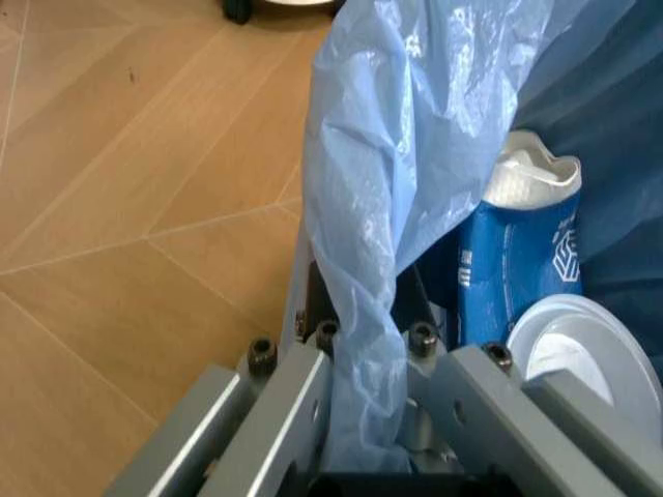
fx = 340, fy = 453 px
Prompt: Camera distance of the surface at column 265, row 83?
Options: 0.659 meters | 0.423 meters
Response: 0.659 meters

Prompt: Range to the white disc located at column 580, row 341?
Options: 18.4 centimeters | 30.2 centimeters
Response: 18.4 centimeters

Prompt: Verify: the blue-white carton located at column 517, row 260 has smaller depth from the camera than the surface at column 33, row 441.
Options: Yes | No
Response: Yes

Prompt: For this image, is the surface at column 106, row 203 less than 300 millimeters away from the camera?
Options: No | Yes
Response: No

